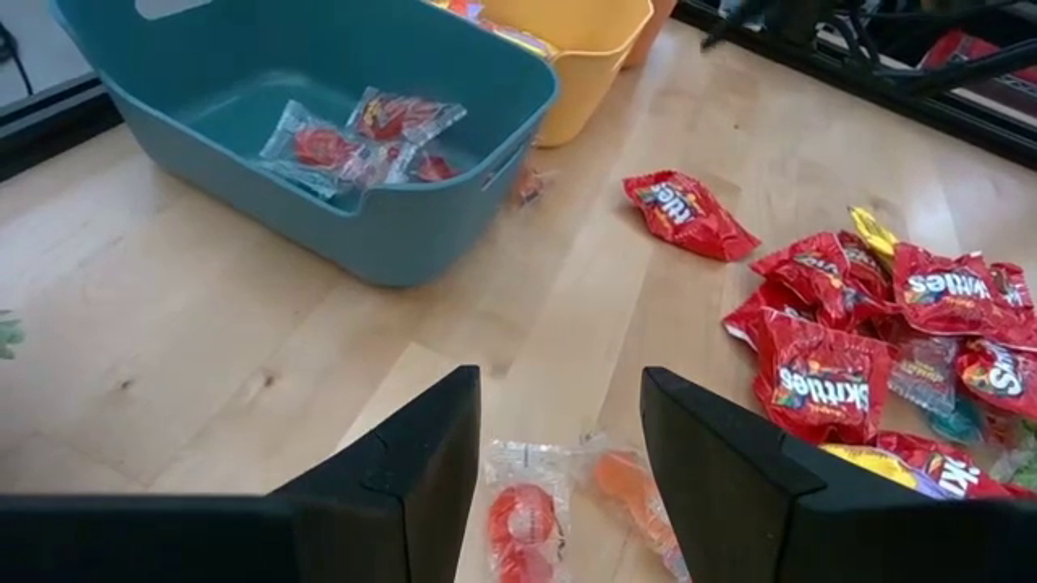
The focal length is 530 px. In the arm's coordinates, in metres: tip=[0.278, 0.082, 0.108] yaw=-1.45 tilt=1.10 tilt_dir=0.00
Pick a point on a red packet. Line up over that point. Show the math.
Red packet: at (689, 221)
Where the gripper would land: (480, 552)
Offset right in the picture: about 0.119 m
Offset up in the picture: about 0.199 m
Picture right, in the arm's axes = (cos(yaw), sin(yaw)) = (cos(-1.45), sin(-1.45)) = (0.121, -0.993)
Picture up, in the arm's axes = (-sin(yaw), cos(yaw)) = (0.993, 0.121)
Move = offset right * picture right + offset up * picture up = 0.119 * (0.121, -0.993) + 0.199 * (0.993, 0.121) = (0.212, -0.094) m
Target = tip + move = (0.278, 0.082) + (0.212, -0.094) = (0.490, -0.012) m
Length of the move = sqrt(0.212^2 + (-0.094)^2) = 0.232 m
Lined up before moving (within 0.02 m)? 0.232 >= 0.02, so no
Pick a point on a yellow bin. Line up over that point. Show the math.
Yellow bin: at (588, 26)
Where the gripper would land: (480, 552)
Offset right in the picture: about 0.055 m
Offset up in the picture: about 0.374 m
Picture right, in the arm's axes = (cos(yaw), sin(yaw)) = (cos(-1.45), sin(-1.45)) = (0.121, -0.993)
Picture up, in the arm's axes = (-sin(yaw), cos(yaw)) = (0.993, 0.121)
Move = offset right * picture right + offset up * picture up = 0.055 * (0.121, -0.993) + 0.374 * (0.993, 0.121) = (0.378, -0.009) m
Target = tip + move = (0.278, 0.082) + (0.378, -0.009) = (0.656, 0.073) m
Length of the move = sqrt(0.378^2 + (-0.009)^2) = 0.378 m
Lined up before moving (within 0.02 m)? 0.378 >= 0.02, so no
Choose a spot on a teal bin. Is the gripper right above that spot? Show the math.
Teal bin: at (203, 67)
Where the gripper would land: (480, 552)
Offset right in the picture: about -0.181 m
Offset up in the picture: about 0.238 m
Picture right, in the arm's axes = (cos(yaw), sin(yaw)) = (cos(-1.45), sin(-1.45)) = (0.121, -0.993)
Picture up, in the arm's axes = (-sin(yaw), cos(yaw)) = (0.993, 0.121)
Move = offset right * picture right + offset up * picture up = -0.181 * (0.121, -0.993) + 0.238 * (0.993, 0.121) = (0.214, 0.209) m
Target = tip + move = (0.278, 0.082) + (0.214, 0.209) = (0.492, 0.291) m
Length of the move = sqrt(0.214^2 + 0.209^2) = 0.299 m
Lined up (within 0.02 m)? 0.299 >= 0.02, so no
